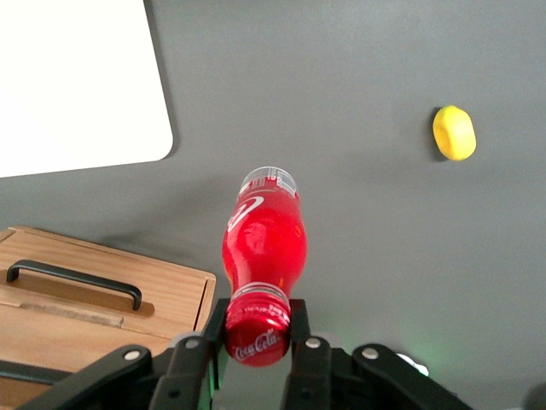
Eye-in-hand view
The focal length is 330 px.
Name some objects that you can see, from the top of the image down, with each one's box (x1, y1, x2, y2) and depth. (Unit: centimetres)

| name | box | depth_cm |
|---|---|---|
| white board | [0, 0, 172, 178] | 45.2 |
| yellow object | [433, 105, 476, 161] | 46.8 |
| wooden box | [0, 226, 216, 409] | 39.1 |

